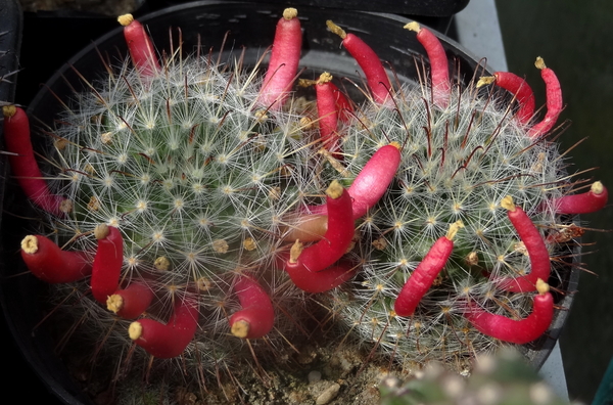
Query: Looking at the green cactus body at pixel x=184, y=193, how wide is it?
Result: 4.9 cm
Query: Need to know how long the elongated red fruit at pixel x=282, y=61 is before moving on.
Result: 1.8 cm
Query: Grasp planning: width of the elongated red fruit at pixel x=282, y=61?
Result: 0.5 cm
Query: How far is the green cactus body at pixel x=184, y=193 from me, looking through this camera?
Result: 13.7 cm
